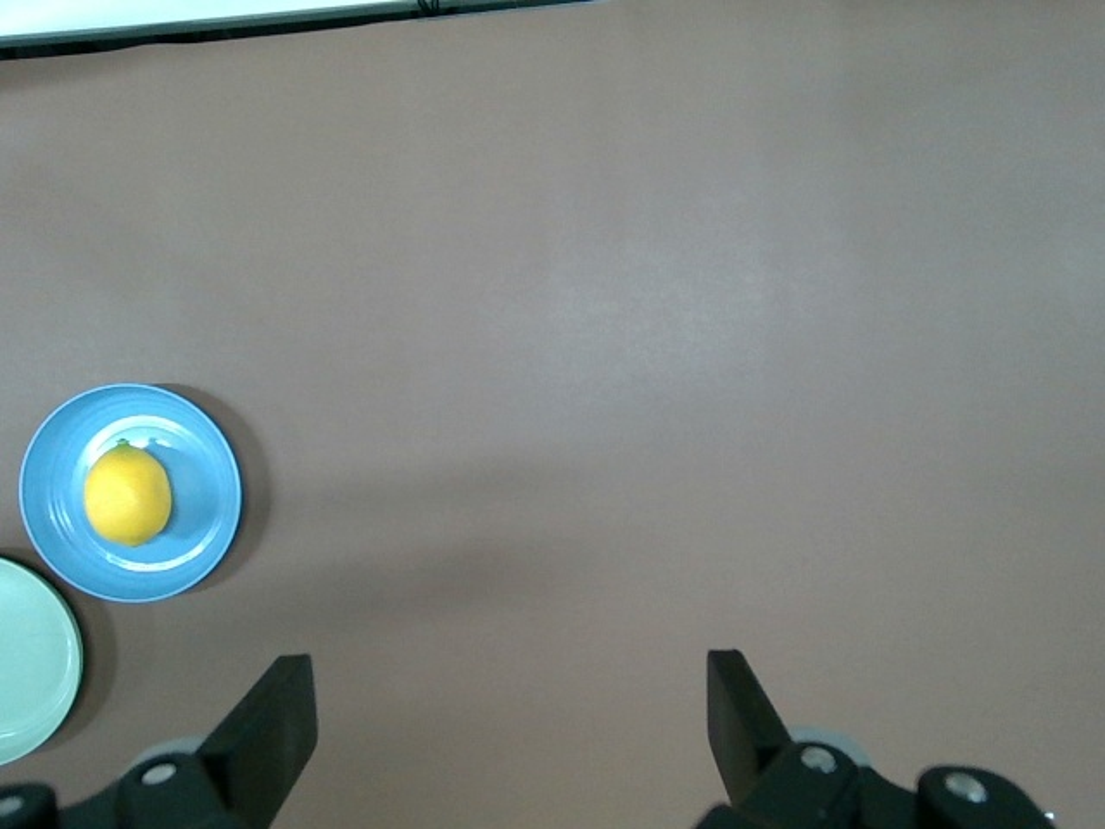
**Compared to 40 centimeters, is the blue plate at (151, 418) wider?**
nope

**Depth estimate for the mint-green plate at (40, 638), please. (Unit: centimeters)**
Estimated at 61 centimeters.

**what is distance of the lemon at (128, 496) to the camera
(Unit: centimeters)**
About 56 centimeters.

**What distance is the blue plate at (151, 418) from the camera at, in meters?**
The depth is 0.60 meters.

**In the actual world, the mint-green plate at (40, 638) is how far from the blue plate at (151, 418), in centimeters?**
23 centimeters

